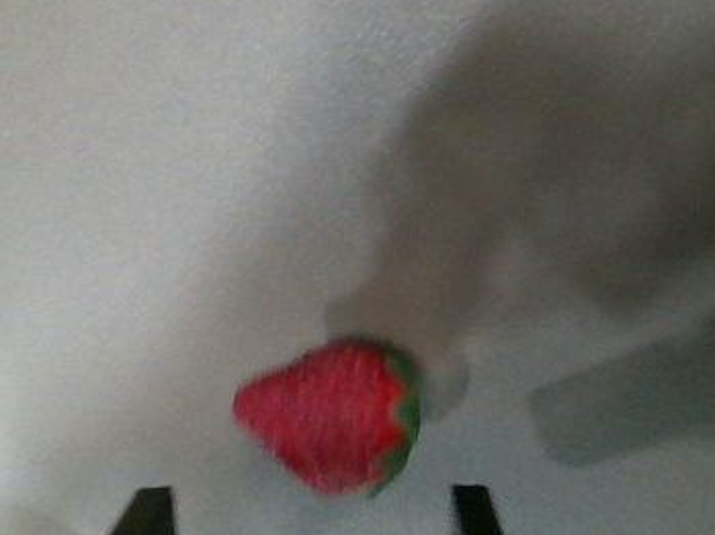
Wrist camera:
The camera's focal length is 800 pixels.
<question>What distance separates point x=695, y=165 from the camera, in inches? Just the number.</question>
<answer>4.7</answer>
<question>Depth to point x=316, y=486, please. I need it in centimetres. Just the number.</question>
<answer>18.2</answer>
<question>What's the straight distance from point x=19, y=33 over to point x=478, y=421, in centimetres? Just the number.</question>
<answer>12.9</answer>
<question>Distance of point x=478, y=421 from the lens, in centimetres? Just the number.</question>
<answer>16.8</answer>
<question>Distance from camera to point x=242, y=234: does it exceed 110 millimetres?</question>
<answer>yes</answer>
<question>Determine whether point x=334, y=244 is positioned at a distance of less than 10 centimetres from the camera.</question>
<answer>no</answer>
